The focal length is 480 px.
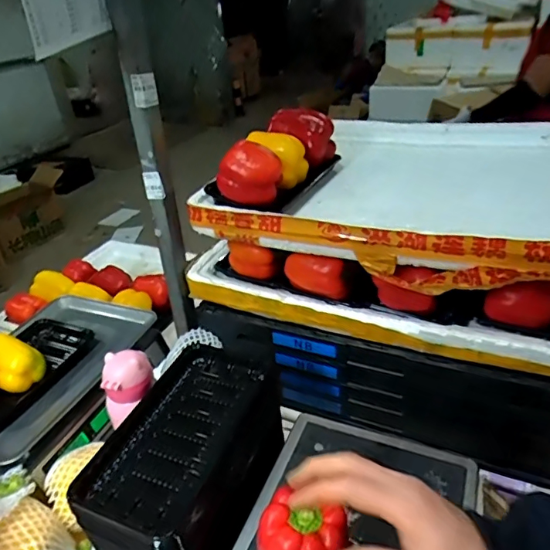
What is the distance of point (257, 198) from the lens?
2.149 feet

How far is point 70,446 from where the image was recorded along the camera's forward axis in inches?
26.92

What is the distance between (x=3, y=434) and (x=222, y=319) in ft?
1.12

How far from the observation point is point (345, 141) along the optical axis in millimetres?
930

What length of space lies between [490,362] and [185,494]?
0.39 meters

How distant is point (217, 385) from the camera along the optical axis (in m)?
0.61

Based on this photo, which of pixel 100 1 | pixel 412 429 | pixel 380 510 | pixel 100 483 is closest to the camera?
pixel 380 510

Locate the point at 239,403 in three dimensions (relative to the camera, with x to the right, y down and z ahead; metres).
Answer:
(-0.042, 0.155, 0.574)

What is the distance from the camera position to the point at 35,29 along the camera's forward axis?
482 mm

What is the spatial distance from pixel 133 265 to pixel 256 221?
2.650 ft

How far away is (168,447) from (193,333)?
0.787ft

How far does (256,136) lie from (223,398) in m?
0.39

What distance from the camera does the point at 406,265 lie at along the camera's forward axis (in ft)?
1.92

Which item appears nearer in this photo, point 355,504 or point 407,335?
point 355,504

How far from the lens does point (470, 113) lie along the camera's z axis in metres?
1.86

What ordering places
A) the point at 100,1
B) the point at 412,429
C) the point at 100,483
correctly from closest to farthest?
the point at 100,483 < the point at 100,1 < the point at 412,429

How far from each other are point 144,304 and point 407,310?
24.54 inches

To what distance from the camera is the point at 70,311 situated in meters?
0.89

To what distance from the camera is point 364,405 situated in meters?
0.70

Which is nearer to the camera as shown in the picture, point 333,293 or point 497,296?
point 497,296

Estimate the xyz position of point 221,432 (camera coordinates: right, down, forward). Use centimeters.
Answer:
(-6.1, 18.1, 54.5)

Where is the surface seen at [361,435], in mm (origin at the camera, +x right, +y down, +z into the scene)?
(111, 205, 608)
